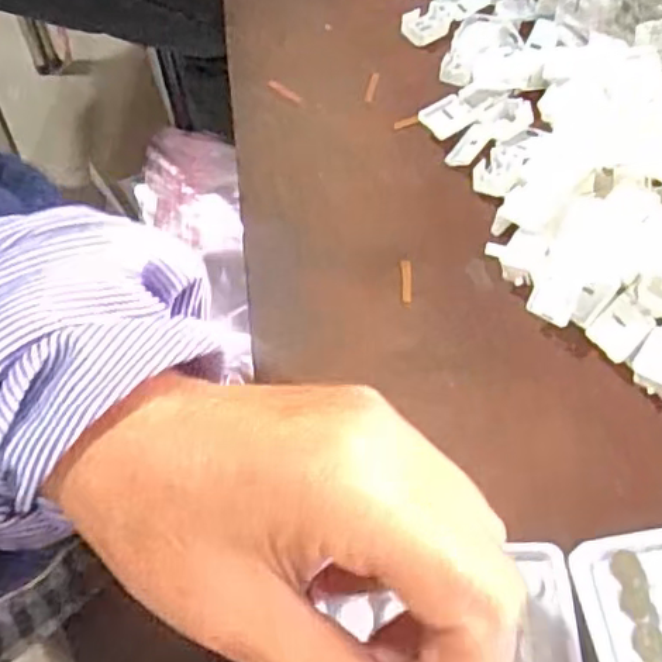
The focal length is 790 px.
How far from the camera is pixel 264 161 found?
410 mm

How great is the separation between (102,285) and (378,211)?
0.177 metres

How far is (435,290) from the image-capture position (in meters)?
0.375

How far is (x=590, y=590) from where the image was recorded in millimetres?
304

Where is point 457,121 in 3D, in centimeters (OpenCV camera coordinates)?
(6.8, -11.2, 41.1)

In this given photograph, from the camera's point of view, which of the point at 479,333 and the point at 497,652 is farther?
the point at 479,333

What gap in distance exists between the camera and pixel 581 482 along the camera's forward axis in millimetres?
333

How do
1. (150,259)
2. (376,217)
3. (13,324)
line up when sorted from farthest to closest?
(376,217) → (150,259) → (13,324)

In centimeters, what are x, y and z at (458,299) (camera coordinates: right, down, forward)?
(6.0, -1.6, 37.3)

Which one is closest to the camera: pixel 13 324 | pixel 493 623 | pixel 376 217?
pixel 493 623

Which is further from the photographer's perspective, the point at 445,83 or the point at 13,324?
the point at 445,83

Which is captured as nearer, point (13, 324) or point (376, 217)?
point (13, 324)

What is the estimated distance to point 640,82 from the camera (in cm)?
37.0

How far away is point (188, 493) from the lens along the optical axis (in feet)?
0.688

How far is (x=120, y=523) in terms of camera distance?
0.721ft

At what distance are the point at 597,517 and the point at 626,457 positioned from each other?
31 mm

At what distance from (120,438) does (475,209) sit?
22.9 cm

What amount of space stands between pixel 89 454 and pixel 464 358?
0.184 metres

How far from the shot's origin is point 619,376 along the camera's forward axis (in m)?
0.356

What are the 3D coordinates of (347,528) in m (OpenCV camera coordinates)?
(0.004, 0.046, 0.196)

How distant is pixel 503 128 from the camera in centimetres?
40.6

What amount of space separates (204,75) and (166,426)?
2.320 ft
